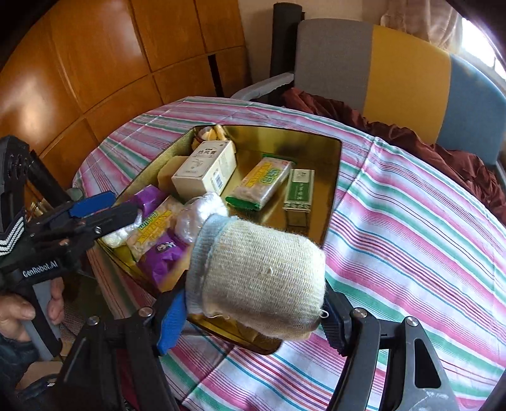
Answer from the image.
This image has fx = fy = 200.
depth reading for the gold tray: 11 in
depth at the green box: 8 in
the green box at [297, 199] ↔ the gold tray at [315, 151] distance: 4 in
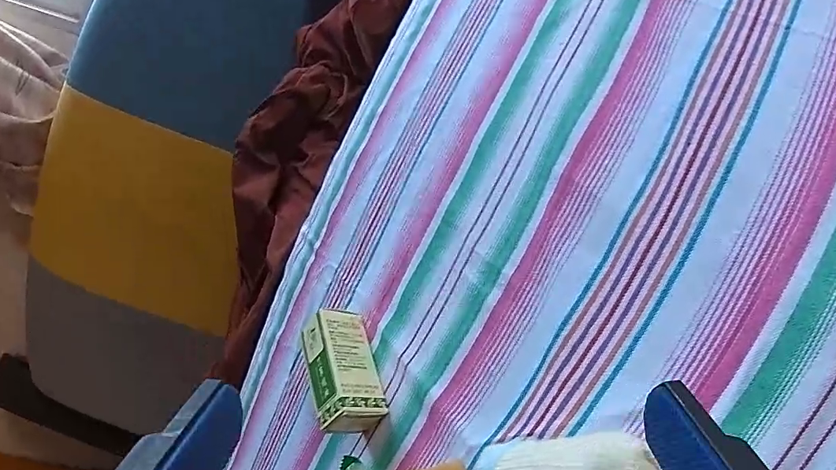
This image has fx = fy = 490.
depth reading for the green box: 10 in
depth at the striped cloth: 6 in
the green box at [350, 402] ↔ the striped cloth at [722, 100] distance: 9 in
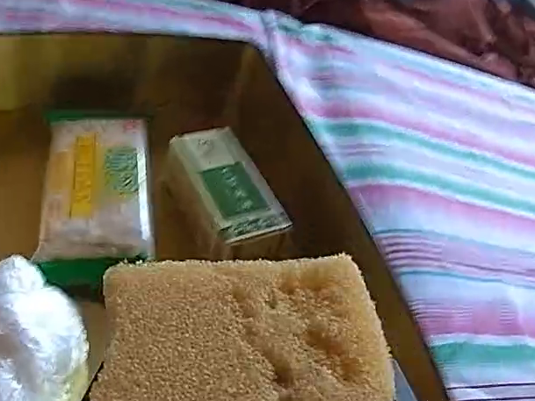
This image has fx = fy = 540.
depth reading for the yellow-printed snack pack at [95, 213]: 9 in
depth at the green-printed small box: 10 in
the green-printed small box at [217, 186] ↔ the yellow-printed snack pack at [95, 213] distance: 2 in
